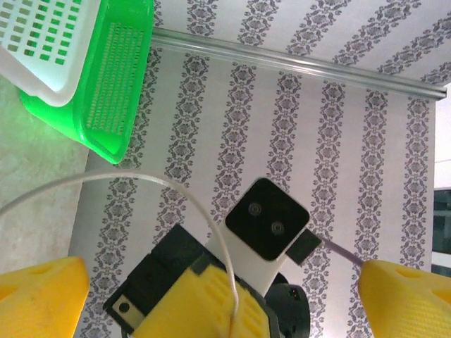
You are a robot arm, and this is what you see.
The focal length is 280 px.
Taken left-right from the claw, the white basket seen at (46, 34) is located 18 centimeters left.
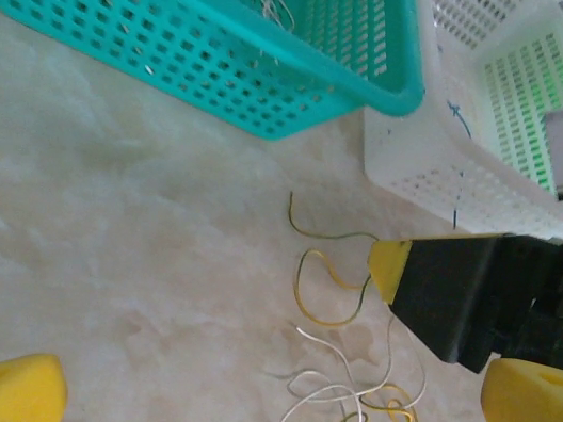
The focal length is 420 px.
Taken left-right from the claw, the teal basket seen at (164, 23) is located 5 centimeters left.
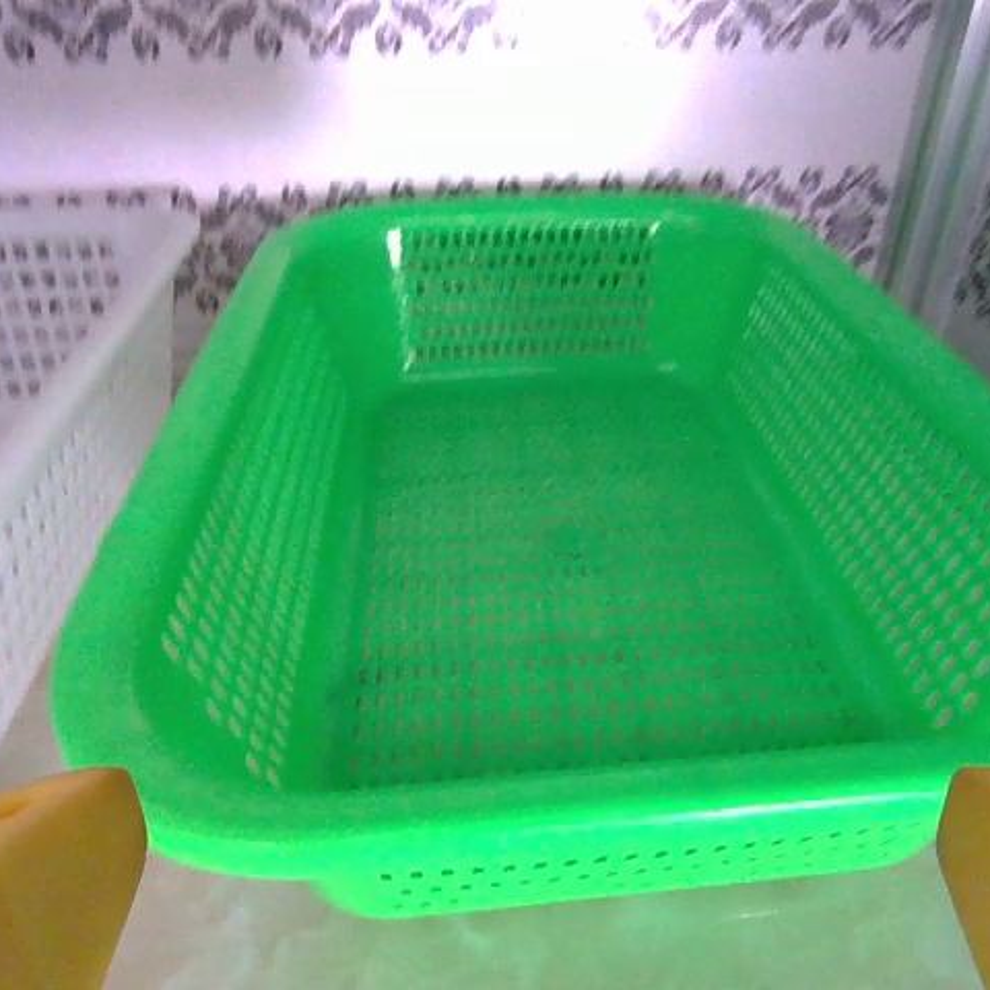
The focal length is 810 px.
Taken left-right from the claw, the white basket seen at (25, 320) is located 26 centimeters left.
